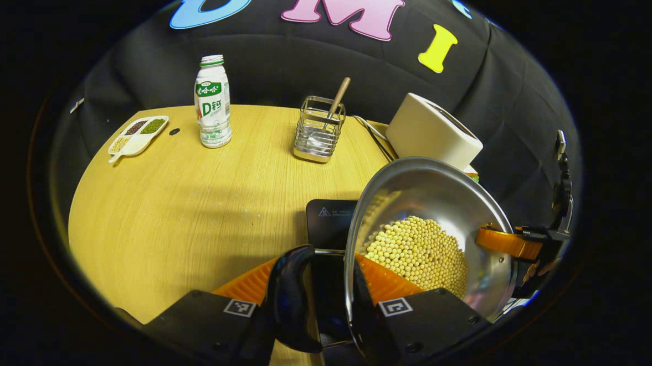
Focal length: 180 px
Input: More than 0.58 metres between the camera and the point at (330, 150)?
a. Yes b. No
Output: b
